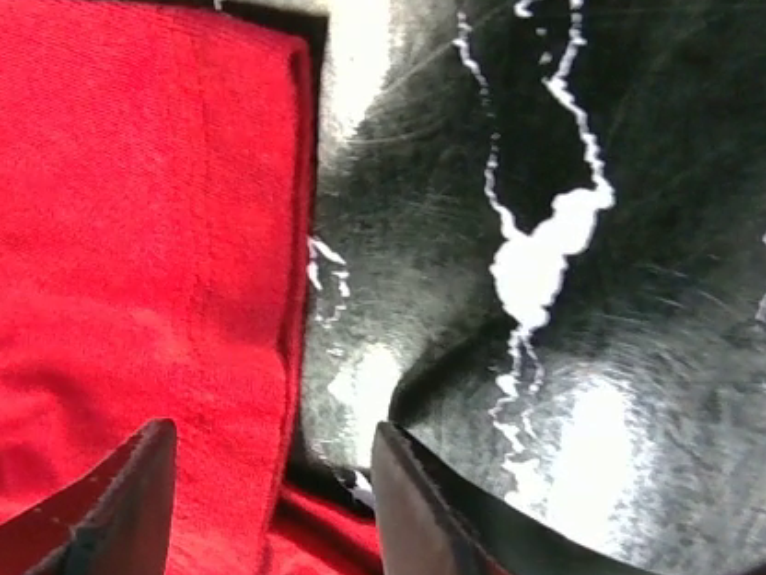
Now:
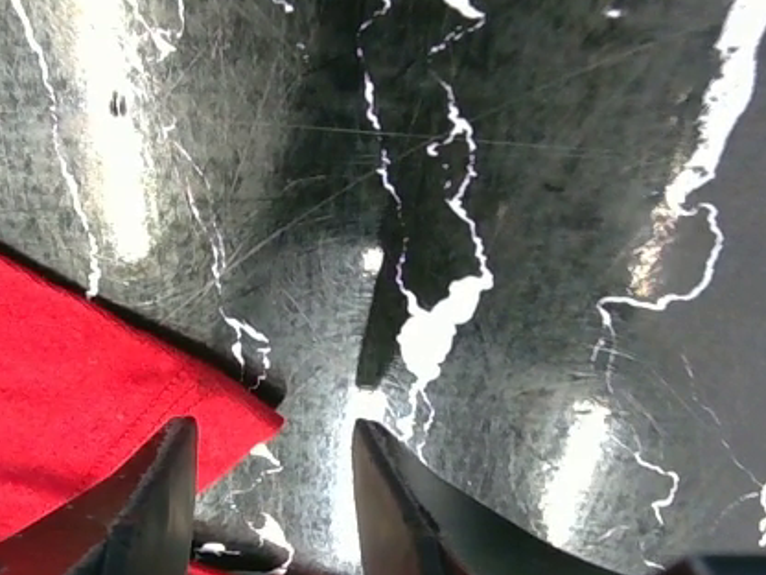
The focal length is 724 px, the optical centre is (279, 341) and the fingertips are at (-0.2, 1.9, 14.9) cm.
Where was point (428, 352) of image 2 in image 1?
[530, 291]
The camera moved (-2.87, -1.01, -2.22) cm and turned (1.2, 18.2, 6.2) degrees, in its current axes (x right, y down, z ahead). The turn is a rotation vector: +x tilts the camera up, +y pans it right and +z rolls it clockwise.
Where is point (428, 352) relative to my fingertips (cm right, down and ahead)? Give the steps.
Match in image 1: (530, 291)
Lens distortion: small
Corrected for the turn = (530, 291) rotated by (-1.2, -18.2, -6.2) degrees = (285, 295)
Parallax in x = 285 − 428 = -143 px
Pixels from centre = 285 − 279 = 6 px
Depth = (focal length × move right − pixels from centre × move ahead) ÷ parallax = (724 × (-2.87) − 6 × (-2.22)) ÷ (-143) = (-2077.88 − (-13.32)) ÷ (-143) = -2064.56 ÷ (-143) = 14.4 cm
Right of the camera = (x − centre x) × depth ÷ focal length = (428 − 279) × 14.4 ÷ 724 = 3.0 cm
Down from the camera = (y − centre y) × depth ÷ focal length = (352 − 341) × 14.4 ÷ 724 = 0.2 cm
Offset = (right, down, depth) − fingertips = (3.0, 0.2, 14.4) − (-0.2, 1.9, 14.9) = (3.2, -1.7, -0.5) cm
Between the fingers? maybe
